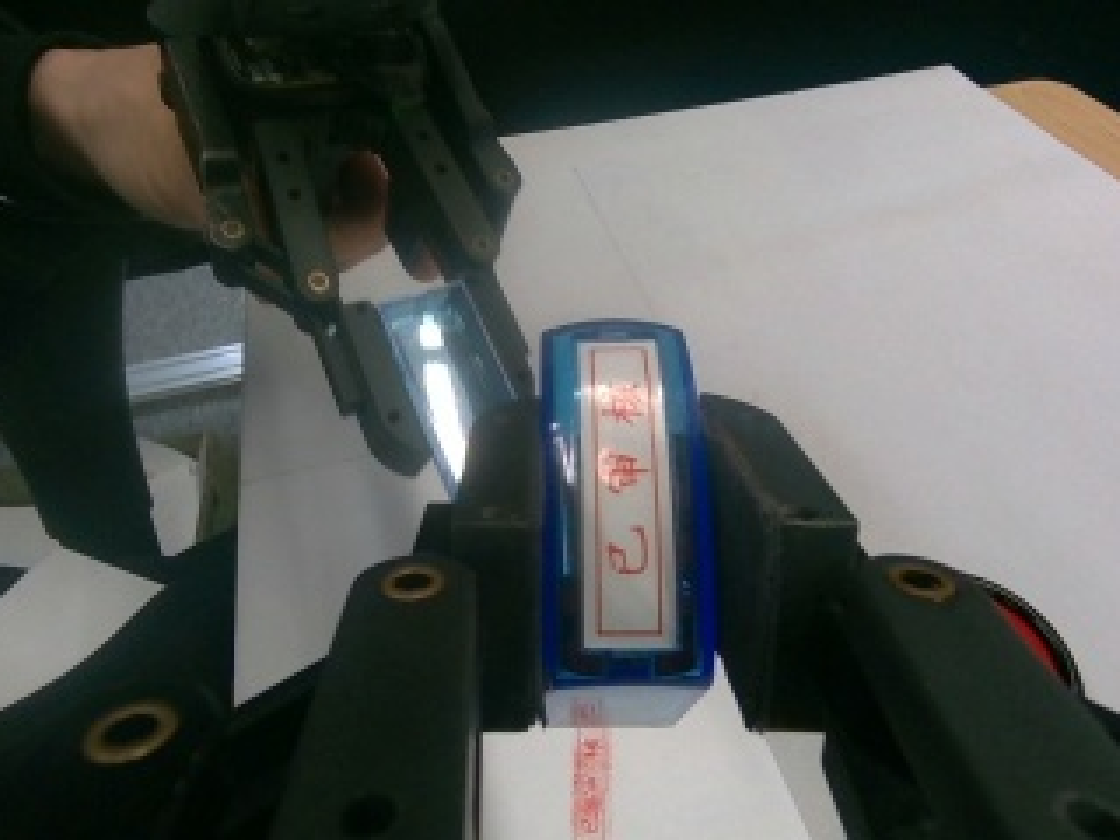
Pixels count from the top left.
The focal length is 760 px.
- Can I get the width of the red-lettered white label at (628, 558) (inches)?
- 0.4 in
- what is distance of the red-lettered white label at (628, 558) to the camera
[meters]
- 0.086 m
